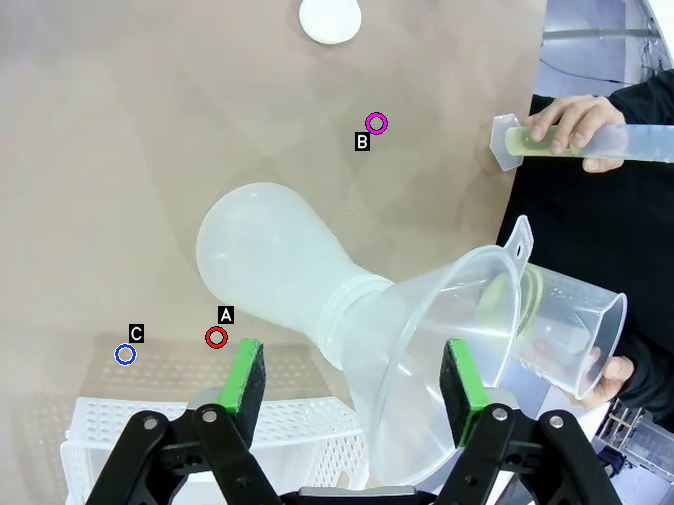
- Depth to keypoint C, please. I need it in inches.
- Maybe 10.7 inches.
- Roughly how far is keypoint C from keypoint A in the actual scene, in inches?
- ~3.2 inches
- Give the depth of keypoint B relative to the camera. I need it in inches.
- Maybe 13.2 inches.
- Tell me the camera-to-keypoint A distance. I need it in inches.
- Roughly 12.3 inches from the viewpoint.
